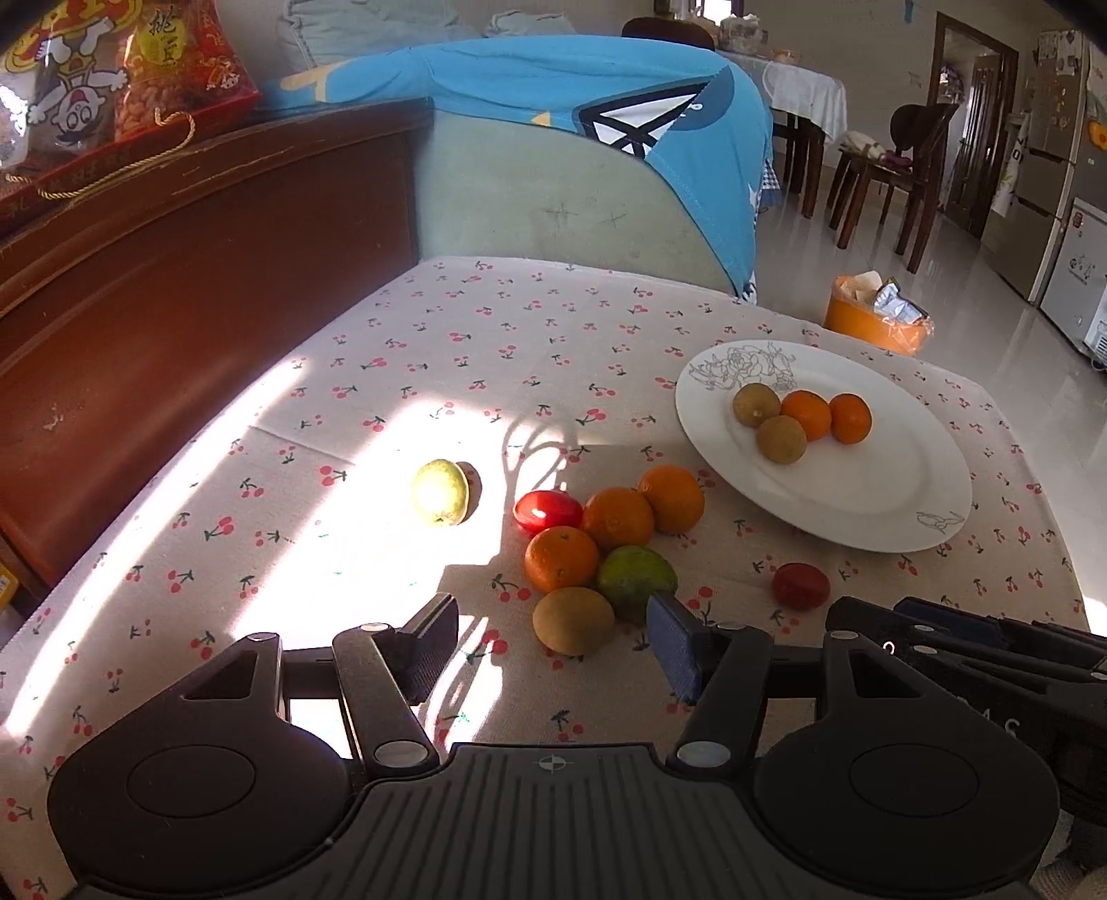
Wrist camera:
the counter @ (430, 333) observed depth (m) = 0.37
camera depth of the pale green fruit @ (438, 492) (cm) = 23
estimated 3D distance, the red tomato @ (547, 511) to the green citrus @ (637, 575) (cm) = 5
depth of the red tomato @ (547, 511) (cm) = 23
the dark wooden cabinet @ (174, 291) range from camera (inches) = 9
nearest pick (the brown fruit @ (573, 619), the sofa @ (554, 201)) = brown fruit
